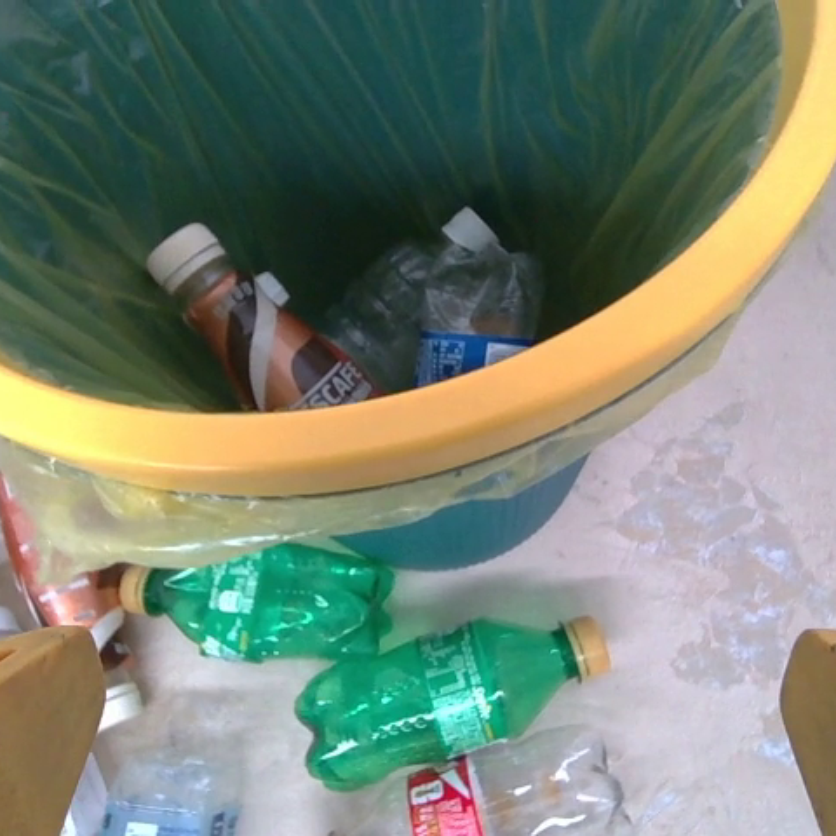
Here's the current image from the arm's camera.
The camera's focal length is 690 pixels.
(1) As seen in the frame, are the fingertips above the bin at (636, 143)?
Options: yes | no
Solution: no
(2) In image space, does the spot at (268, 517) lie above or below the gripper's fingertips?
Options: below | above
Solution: above
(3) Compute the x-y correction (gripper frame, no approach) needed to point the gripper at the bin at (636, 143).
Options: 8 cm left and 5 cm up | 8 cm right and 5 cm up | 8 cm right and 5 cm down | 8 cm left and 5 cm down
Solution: 8 cm right and 5 cm up
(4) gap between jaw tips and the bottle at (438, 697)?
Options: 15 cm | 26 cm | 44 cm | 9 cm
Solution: 26 cm
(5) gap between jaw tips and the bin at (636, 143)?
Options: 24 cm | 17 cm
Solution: 24 cm
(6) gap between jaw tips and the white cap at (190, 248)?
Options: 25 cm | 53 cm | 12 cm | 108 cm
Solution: 25 cm
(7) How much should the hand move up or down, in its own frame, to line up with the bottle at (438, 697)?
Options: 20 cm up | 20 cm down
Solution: 20 cm down
